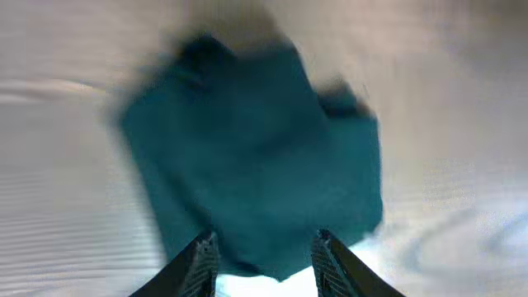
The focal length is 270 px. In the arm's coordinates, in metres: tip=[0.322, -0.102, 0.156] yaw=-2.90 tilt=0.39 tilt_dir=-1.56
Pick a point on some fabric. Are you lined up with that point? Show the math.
Fabric: pixel (256, 149)
Spot straight below the gripper: (249, 172)
Offset right in the picture ≈ 0.006 m
Offset up in the picture ≈ 0.021 m
Picture right, in the arm's axes = (cos(yaw), sin(yaw)) = (cos(-2.90), sin(-2.90)) = (-0.971, -0.239)
Picture up, in the arm's axes = (-sin(yaw), cos(yaw)) = (0.239, -0.971)
Move = offset right · picture right + offset up · picture up = 0.006 · (-0.971, -0.239) + 0.021 · (0.239, -0.971) = (-0.001, -0.022) m
Target = tip + move = (0.322, -0.102) + (-0.001, -0.022) = (0.321, -0.124) m
Distance to move = √((-0.001)² + (-0.022)²) = 0.022 m
Lined up (within 0.02 m)? 0.022 ≥ 0.02, so no
